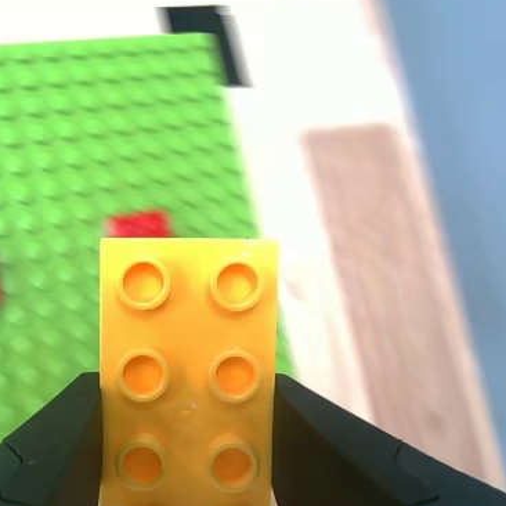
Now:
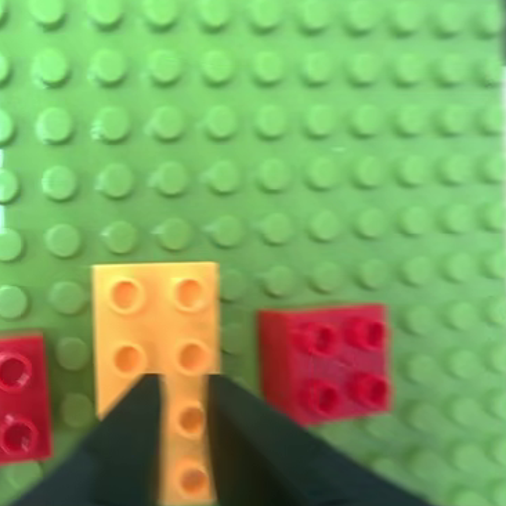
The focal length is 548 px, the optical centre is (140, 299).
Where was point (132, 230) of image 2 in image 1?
[29, 189]
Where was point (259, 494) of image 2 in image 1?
on the gripper
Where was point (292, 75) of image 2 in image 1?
[105, 104]
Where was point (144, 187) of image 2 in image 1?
[33, 167]
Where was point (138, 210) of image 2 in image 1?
[32, 180]
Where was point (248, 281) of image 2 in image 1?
[98, 211]
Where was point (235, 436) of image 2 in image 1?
on the gripper
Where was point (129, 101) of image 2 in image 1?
[19, 125]
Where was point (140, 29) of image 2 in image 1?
[20, 90]
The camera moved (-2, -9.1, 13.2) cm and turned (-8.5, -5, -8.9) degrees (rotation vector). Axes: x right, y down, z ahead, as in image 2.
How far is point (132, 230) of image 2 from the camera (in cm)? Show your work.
Same point in image 1: (29, 189)
Lens distortion: small
Without the rotation = (29, 189) rotated by (8.5, 5, 8.9) degrees = (99, 91)
Parallax in y = 91 - 230 = -139 px
Pixels from centre = 91 - 299 = -208 px
Depth = (focal length × move down - pixels from centre × move ahead) / parallax = (548 × (-9.1) - (-208) × 13.2) / (-139) = (-4986.8 - (-2745.6)) / (-139) = -2241.2 / (-139) = 16.1 cm
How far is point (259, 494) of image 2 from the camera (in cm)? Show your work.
Same point in image 1: it moves with the camera, so can't triangulate
Estimated depth ≈ 7.2 cm
